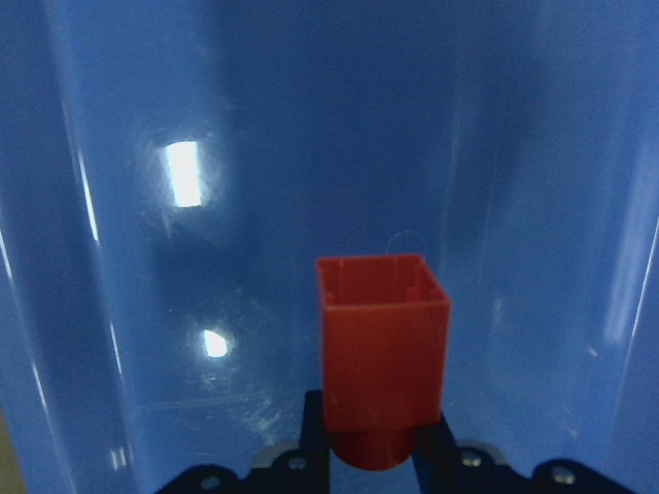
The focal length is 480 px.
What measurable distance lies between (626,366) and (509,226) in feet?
0.321

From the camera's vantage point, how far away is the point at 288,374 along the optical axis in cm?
18.7

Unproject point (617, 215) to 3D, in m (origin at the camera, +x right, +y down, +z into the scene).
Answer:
(0.114, -0.013, 0.191)

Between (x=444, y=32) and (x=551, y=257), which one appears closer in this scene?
(x=444, y=32)

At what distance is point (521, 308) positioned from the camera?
7.77 inches

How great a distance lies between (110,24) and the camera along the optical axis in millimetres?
137

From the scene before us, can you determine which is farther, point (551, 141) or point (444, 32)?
point (551, 141)

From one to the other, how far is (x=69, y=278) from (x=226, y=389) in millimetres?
70

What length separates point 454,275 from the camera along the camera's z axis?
0.186 m

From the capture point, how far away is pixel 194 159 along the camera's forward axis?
0.154 m

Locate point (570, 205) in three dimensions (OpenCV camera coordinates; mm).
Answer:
(93, -17, 185)

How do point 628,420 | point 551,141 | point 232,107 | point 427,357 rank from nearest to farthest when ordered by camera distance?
point 427,357 → point 232,107 → point 551,141 → point 628,420

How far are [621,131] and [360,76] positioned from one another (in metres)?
0.103

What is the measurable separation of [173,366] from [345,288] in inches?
3.07

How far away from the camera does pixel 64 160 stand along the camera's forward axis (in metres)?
0.144

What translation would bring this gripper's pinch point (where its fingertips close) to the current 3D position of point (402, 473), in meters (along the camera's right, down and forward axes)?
(0.019, 0.043, 0.052)

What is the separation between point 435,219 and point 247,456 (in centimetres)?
10.4

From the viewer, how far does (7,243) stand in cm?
13.0

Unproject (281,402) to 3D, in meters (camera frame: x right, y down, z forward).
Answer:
(-0.020, 0.062, 0.191)

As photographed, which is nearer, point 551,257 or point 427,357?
point 427,357

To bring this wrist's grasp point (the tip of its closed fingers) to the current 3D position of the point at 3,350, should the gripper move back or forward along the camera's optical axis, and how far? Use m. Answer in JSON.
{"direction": "back", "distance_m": 0.023}

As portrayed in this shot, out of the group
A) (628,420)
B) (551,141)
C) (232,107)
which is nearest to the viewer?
(232,107)

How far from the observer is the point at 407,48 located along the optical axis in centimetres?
15.5

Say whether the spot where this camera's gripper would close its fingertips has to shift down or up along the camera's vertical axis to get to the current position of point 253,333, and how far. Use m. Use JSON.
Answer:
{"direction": "up", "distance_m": 0.026}

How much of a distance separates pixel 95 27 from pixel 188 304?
3.60 inches

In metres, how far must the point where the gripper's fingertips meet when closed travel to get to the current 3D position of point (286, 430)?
0.050

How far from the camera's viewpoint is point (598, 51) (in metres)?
0.167
